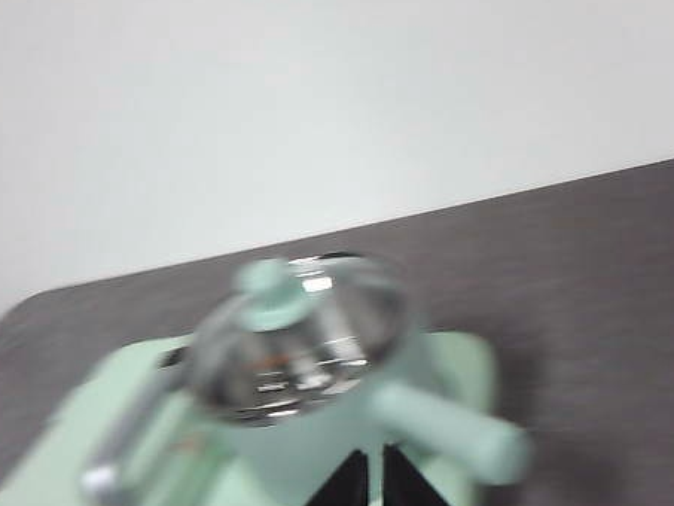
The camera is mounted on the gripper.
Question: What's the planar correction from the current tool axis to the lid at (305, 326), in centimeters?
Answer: left: 4.1, down: 8.5

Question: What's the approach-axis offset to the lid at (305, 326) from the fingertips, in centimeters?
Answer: 27.4

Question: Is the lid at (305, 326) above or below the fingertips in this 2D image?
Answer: above

